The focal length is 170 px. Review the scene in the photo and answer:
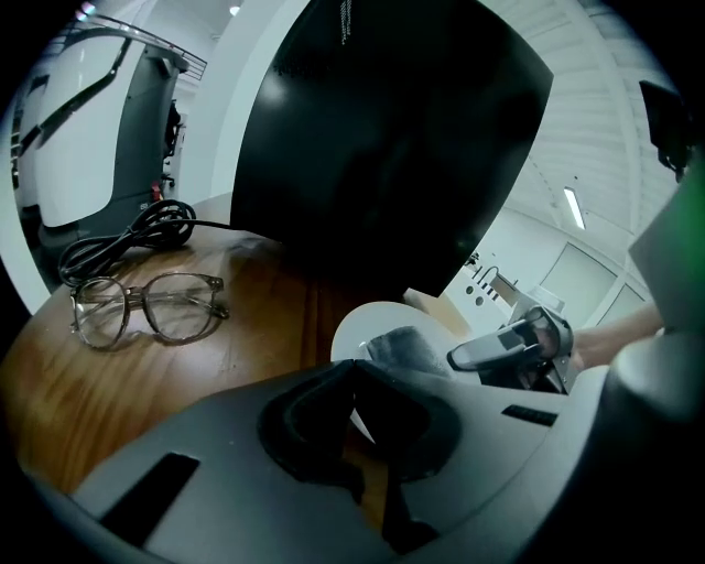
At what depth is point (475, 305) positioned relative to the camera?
2.348 m
